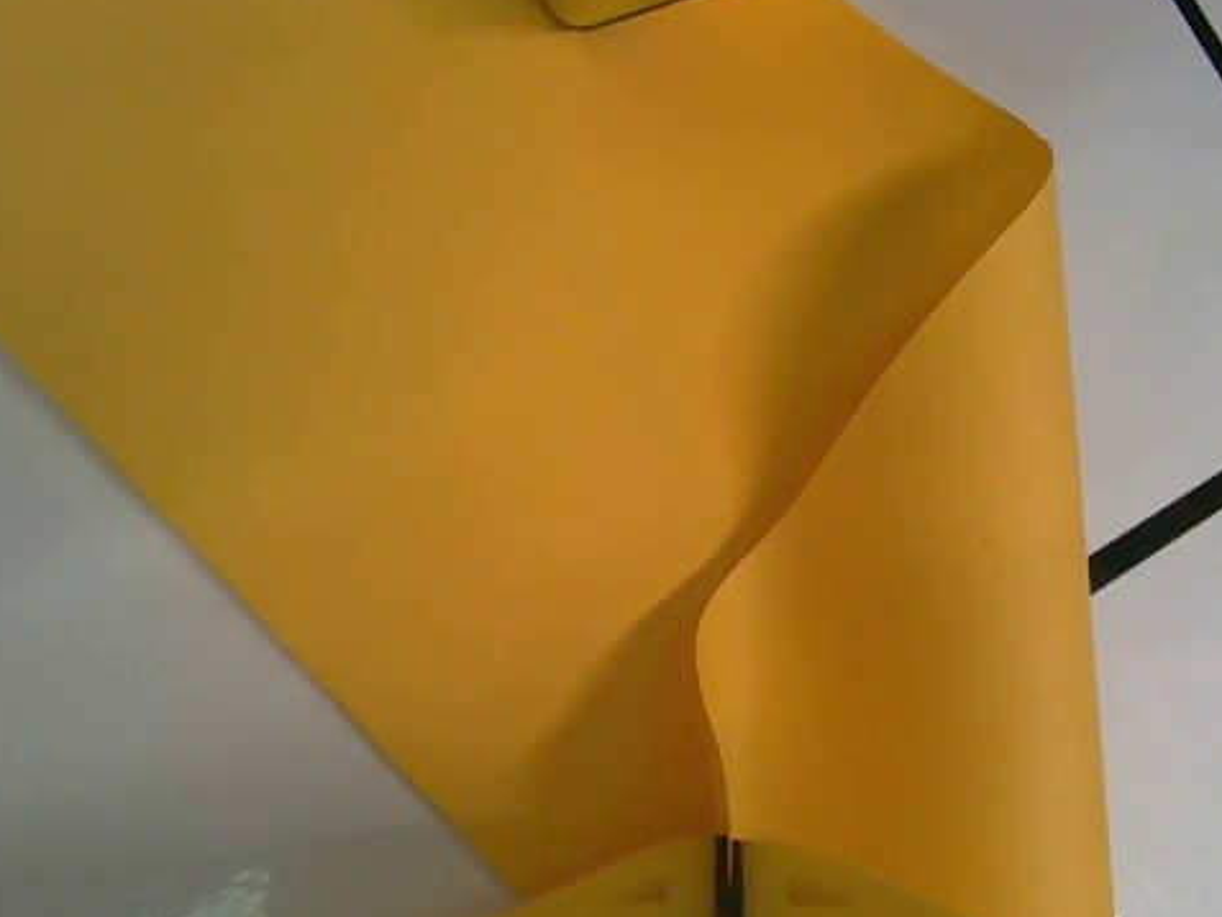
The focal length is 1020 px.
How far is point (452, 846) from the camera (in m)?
0.093
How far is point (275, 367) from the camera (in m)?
0.098
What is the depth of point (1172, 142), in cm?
13.6
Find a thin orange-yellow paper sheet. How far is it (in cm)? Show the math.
Pixel: (598, 382)
Opposite edges: (96, 441), (1072, 441)
Size in pixels = 1072 - 96 = 976 px
True size ≈ 9.6 cm
Depth = focal length × true size / size in pixels = 1020 × 9.6 / 976 = 10.0 cm
